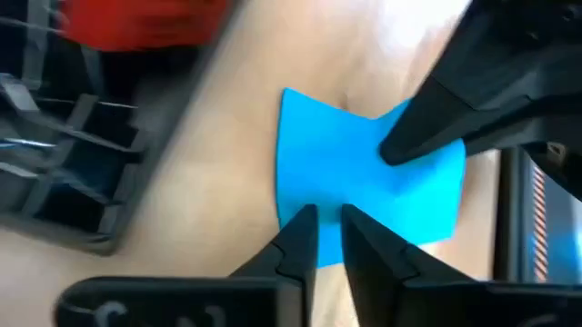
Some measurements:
When you look at this picture and think about how far things are from the camera, which would you say is nearer, point (392, 157) or point (489, 251)? Reply in plain English.

Depth-wise, of point (392, 157) and point (489, 251), the nearer is point (392, 157).

When you look at this picture and think about how far things are from the camera, which would you say is nearer, point (119, 249) or point (278, 73)? Reply in plain English.

Depth-wise, of point (119, 249) and point (278, 73), the nearer is point (119, 249).

When you look at this picture and think about how far things are from the camera, which would you say is nearer, point (418, 82) or point (378, 157)? Reply in plain English.

Depth-wise, of point (418, 82) and point (378, 157), the nearer is point (378, 157).

Give the depth of point (342, 123) relative to the camera. Use centimeters. Round it. Reply in plain English.

Point (342, 123) sits 14 cm from the camera.

How much distance lies between point (418, 82) and point (342, 123), point to point, in centimeters? Round it. Reply in plain English.

A string stretched from point (418, 82) to point (342, 123) would measure 8 cm.

From point (278, 73), how far is point (378, 157), in centimeters? Round it. Reply in plain English.

Measured in 3D, the distance from point (278, 73) to point (378, 157) is 6 cm.

